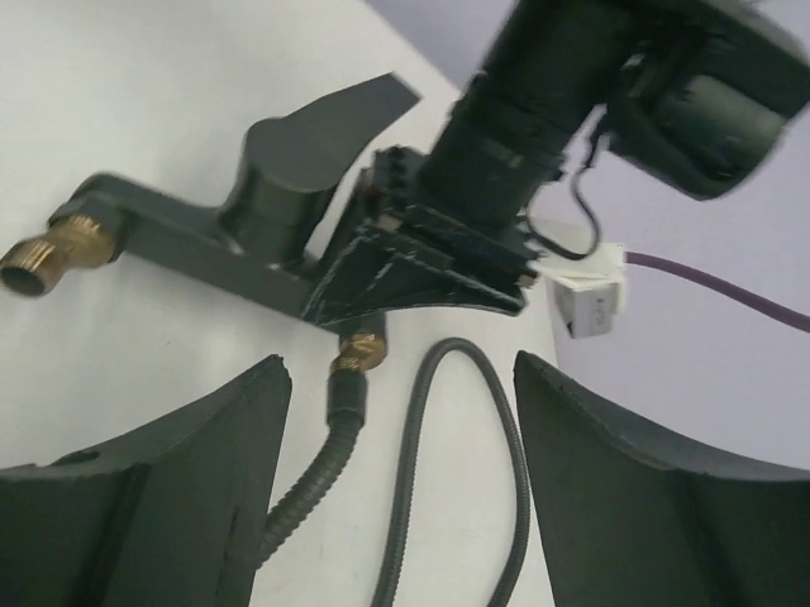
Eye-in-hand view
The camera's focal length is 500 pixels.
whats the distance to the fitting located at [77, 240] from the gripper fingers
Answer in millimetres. 170
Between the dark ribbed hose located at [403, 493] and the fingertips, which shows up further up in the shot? the fingertips
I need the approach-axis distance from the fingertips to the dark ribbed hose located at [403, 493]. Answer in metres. 0.058
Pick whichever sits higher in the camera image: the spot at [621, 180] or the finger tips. the spot at [621, 180]
